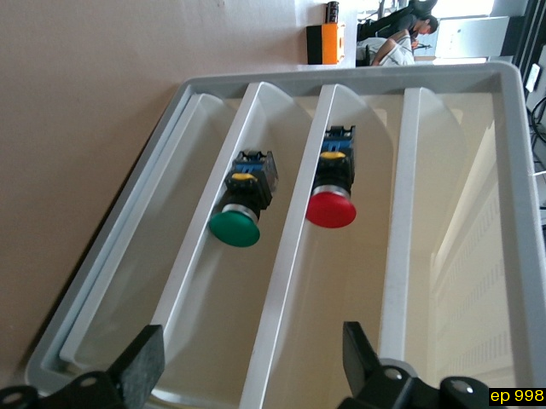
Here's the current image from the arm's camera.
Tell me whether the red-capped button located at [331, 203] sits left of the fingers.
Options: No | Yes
No
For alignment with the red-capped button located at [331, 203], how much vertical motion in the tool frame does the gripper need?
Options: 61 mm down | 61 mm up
61 mm up
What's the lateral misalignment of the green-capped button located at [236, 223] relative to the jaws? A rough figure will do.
17 mm left.
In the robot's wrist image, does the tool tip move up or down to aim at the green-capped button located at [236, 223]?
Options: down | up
up
